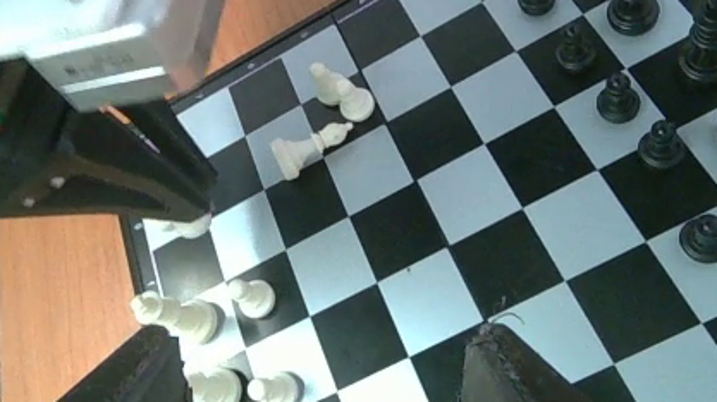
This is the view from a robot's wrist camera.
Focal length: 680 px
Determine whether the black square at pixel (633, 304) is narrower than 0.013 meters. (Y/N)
N.
